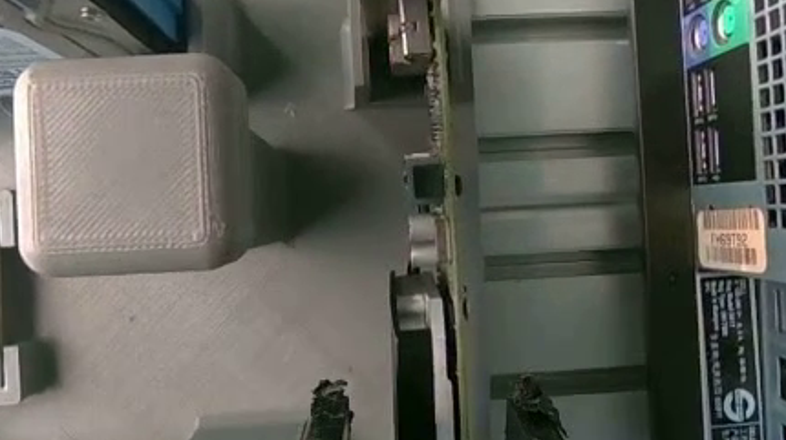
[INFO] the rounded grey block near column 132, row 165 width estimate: 1.2in
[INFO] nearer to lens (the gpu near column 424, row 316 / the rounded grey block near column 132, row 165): the rounded grey block
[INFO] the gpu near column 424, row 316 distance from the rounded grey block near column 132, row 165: 3.3in
